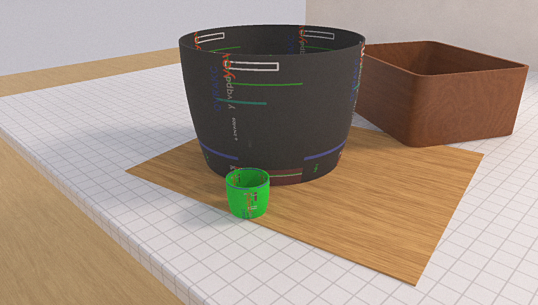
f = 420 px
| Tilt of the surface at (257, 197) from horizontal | 88° |
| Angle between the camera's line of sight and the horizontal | 25° |
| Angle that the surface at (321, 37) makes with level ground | 89° |
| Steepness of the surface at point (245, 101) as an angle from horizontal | 85° |
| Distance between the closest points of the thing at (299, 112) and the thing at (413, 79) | 9.0 cm |
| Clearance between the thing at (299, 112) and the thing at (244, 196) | 2.3 cm |
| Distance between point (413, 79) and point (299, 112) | 23.7 cm |
